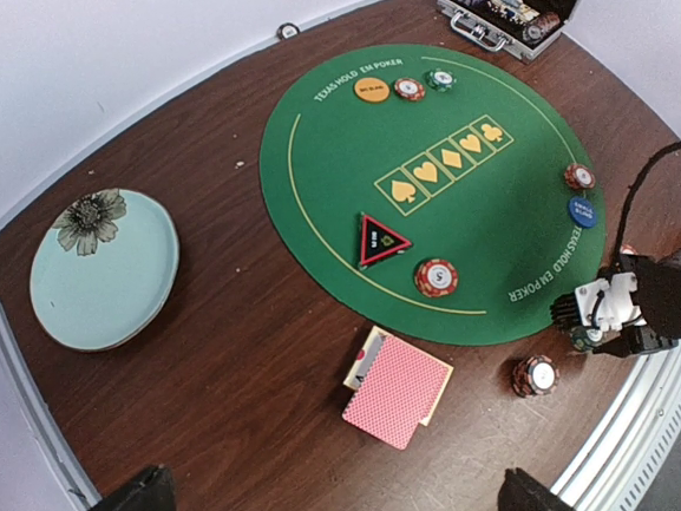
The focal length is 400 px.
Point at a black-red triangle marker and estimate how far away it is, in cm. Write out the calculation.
Location: (381, 242)
Edges: (361, 241), (412, 243)
Size in pixels = sqrt((412 - 361)^2 + (243 - 241)^2) = 51 px
Physical size: about 5.6 cm
Depth = focal length * physical size / size in pixels = 400 * 5.6 / 51 = 43.9 cm
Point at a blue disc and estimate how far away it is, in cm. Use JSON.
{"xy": [583, 214], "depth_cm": 46.0}
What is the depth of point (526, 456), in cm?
36.5
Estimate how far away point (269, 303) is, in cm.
41.0
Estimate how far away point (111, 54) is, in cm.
40.7
